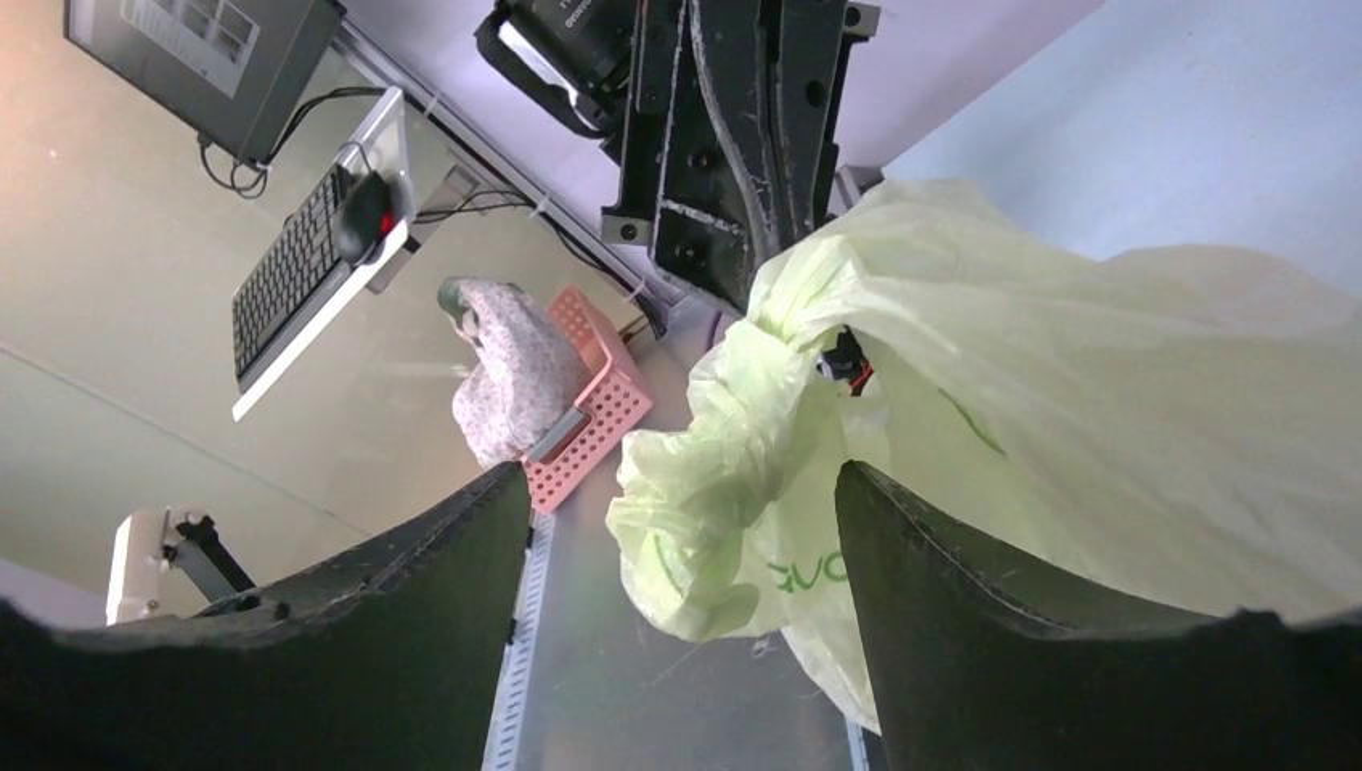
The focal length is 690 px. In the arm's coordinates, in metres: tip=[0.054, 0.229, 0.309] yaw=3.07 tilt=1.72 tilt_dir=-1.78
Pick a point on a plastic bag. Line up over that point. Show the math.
Plastic bag: pixel (1109, 402)
Going straight down, the gripper lands at: (713, 491)
Error right in the image ~ 0.076 m
Error up in the image ~ -0.009 m (as if seen from straight overhead; perspective puts the point's pixel above the landing spot)
Image right, in the arm's axes = (cos(yaw), sin(yaw)) = (cos(3.07), sin(3.07)) = (-0.997, 0.072)
Image up, in the arm's axes = (-sin(yaw), cos(yaw)) = (-0.072, -0.997)
Move = error right * image right + error up * image up = 0.076 * (-0.997, 0.072) + (-0.009) * (-0.072, -0.997) = (-0.075, 0.014) m
Target = tip + move = (0.054, 0.229) + (-0.075, 0.014) = (-0.021, 0.243) m
Length of the move = sqrt((-0.075)**2 + 0.014**2) = 0.076 m
Lined up to begin with (within 0.02 m)? 0.076 >= 0.02, so no
